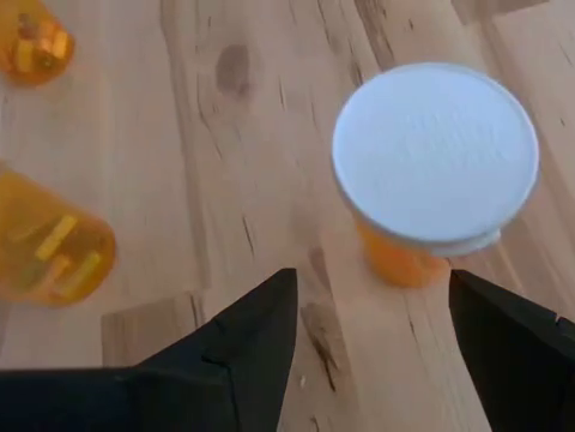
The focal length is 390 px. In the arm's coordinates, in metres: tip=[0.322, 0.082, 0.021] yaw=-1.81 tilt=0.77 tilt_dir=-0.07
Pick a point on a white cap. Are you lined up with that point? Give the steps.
White cap: at (435, 139)
Where the gripper would land, going straight down: (381, 282)
Gap right in the image ≈ 0.015 m
Gap up in the image ≈ 0.023 m
Image right, in the arm's axes = (cos(yaw), sin(yaw)) = (cos(-1.81), sin(-1.81)) = (-0.237, -0.972)
Image up, in the arm's axes = (-sin(yaw), cos(yaw)) = (0.972, -0.237)
Move = gap right × image right + gap up × image up = 0.015 × (-0.237, -0.972) + 0.023 × (0.972, -0.237) = (0.019, -0.020) m
Goal = tip + move = (0.322, 0.082) + (0.019, -0.020) = (0.341, 0.062) m
Distance to move = √(0.019² + (-0.020)²) = 0.028 m
Lined up (within 0.02 m)? 0.028 ≥ 0.02, so no
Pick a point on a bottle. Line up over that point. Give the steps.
Bottle: at (32, 246)
Where the gripper would land, going straight down: (381, 282)
Gap right in the image ≈ -0.110 m
Gap up in the image ≈ 0.012 m
Image right, in the arm's axes = (cos(yaw), sin(yaw)) = (cos(-1.81), sin(-1.81)) = (-0.237, -0.972)
Image up, in the arm's axes = (-sin(yaw), cos(yaw)) = (0.972, -0.237)
Move = gap right × image right + gap up × image up = -0.110 × (-0.237, -0.972) + 0.012 × (0.972, -0.237) = (0.038, 0.104) m
Goal = tip + move = (0.322, 0.082) + (0.038, 0.104) = (0.360, 0.186) m
Distance to move = √(0.038² + 0.104²) = 0.111 m
Lined up to begin with (within 0.02 m)? 0.111 ≥ 0.02, so no
